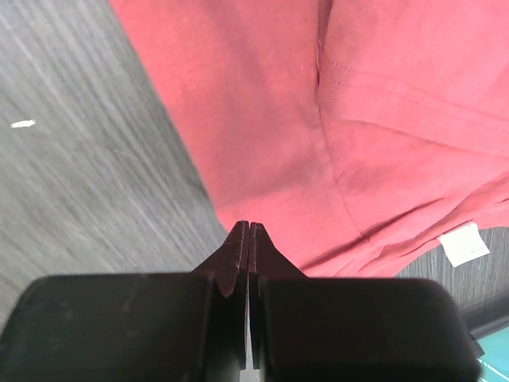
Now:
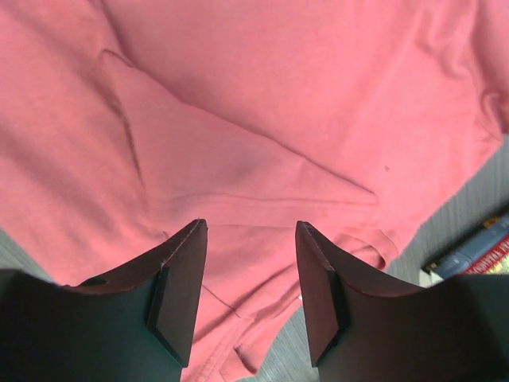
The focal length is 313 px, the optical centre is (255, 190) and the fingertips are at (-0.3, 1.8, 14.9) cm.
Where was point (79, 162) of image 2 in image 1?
out of view
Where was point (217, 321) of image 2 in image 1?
[344, 246]
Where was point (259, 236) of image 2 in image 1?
[420, 154]
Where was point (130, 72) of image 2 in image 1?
out of view
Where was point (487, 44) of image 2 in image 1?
out of view
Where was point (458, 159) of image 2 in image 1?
out of view
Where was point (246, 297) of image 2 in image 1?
[383, 225]
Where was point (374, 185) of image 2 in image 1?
out of view
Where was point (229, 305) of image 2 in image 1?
[361, 231]
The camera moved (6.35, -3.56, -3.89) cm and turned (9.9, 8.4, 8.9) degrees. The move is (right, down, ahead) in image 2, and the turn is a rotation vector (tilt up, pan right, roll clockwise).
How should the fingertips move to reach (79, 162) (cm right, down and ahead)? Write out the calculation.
In image 1: out of view, so can't triangulate
Estimated depth ≈ 16.0 cm
Right of the camera = (x − centre x) × depth / focal length = (79 − 255) × 16.0 / 313 = -9.0 cm
Down from the camera = (y − centre y) × depth / focal length = (162 − 190) × 16.0 / 313 = -1.4 cm
Offset = (right, down, depth) − fingertips = (-9.0, -1.4, 16.0) − (-0.3, 1.8, 14.9) = (-8.7, -3.2, 1.1) cm
Between the fingers? no
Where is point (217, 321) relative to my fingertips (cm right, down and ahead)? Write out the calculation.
In image 1: (344, 246)
Lens distortion: small
Without the rotation = (344, 246) rotated by (-9.9, -8.4, -8.9) degrees = (311, 290)
Parallax in x = 311 − 217 = 94 px
Pixels from centre = 311 − 255 = 56 px
Depth = (focal length × move right − pixels from centre × move ahead) / parallax = (313 × 6.35 − 56 × (-3.89)) / 94 = (1987.55 − (-217.84)) / 94 = 2205.39 / 94 = 23.5 cm
Right of the camera = (x − centre x) × depth / focal length = (217 − 255) × 23.5 / 313 = -2.9 cm
Down from the camera = (y − centre y) × depth / focal length = (321 − 190) × 23.5 / 313 = 9.8 cm
Offset = (right, down, depth) − fingertips = (-2.9, 9.8, 23.5) − (-0.3, 1.8, 14.9) = (-2.6, 8.0, 8.6) cm
Between the fingers? no
